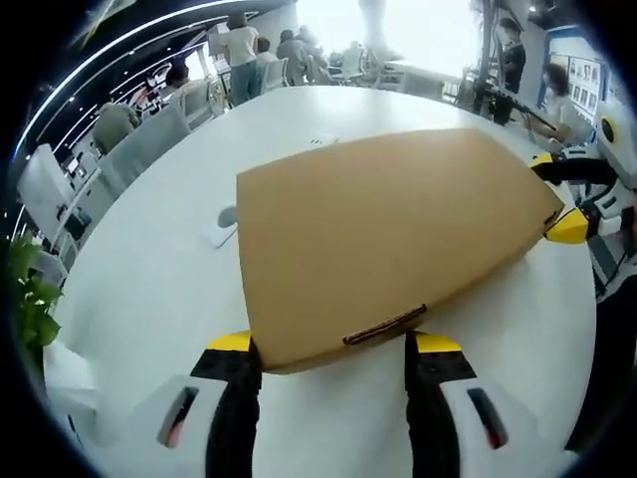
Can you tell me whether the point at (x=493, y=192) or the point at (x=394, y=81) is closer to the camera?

the point at (x=493, y=192)

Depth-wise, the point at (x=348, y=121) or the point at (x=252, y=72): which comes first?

the point at (x=348, y=121)

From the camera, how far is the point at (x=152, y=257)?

24.7cm

